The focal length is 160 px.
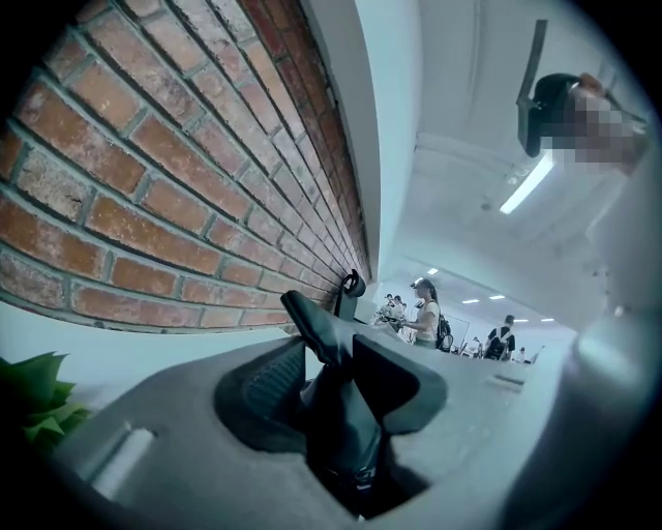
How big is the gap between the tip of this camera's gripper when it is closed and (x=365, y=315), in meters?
1.73

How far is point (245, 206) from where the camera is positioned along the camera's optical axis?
0.912 feet

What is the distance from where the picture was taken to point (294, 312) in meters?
0.10

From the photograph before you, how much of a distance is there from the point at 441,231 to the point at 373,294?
1.65m

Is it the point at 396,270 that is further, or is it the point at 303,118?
the point at 396,270

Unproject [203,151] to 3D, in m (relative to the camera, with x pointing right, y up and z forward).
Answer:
(-0.191, 0.165, 0.167)

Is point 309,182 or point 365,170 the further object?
point 365,170

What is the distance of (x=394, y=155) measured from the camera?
2.089 ft

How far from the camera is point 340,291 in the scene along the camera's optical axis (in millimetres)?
863

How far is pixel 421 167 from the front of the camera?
1690mm

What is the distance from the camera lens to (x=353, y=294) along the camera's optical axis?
101.5 centimetres

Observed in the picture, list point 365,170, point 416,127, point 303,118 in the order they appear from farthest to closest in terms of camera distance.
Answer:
point 416,127 > point 365,170 > point 303,118

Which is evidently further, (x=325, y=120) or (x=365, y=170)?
(x=365, y=170)

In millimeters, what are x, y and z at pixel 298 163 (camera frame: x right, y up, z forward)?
(-80, 249, 353)

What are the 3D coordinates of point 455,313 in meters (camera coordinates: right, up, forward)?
(4.015, -1.656, 4.080)

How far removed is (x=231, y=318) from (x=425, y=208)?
9.408ft

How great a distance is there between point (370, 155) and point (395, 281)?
13.035ft

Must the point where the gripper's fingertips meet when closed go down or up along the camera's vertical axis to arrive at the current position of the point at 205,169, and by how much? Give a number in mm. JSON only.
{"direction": "up", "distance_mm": 196}

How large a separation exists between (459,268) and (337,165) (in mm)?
3280

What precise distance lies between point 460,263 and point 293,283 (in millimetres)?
3323

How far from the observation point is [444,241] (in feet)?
8.19

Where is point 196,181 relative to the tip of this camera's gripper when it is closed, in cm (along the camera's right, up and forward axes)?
(-21.1, 17.5, 6.8)

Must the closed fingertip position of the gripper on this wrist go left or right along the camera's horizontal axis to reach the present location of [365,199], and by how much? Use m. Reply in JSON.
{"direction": "right", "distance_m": 0.167}

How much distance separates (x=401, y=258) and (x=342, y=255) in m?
2.75

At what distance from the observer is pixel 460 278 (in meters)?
2.64

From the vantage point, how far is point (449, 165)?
4.674 feet

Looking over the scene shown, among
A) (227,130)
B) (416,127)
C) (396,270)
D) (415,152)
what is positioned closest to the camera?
(227,130)
